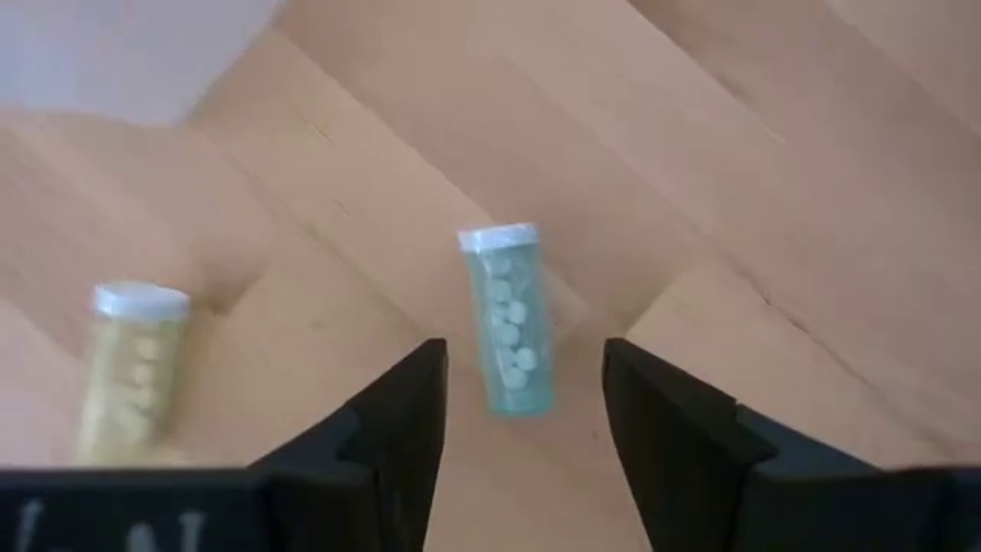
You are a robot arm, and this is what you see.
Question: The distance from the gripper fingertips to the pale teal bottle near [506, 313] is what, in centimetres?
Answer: 6.3cm

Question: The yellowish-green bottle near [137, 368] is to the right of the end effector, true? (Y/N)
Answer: N

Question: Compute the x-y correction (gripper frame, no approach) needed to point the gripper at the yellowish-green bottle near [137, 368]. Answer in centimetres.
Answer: left 14.0cm / down 3.9cm

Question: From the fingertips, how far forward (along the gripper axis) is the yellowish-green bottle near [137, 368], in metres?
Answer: 0.063m

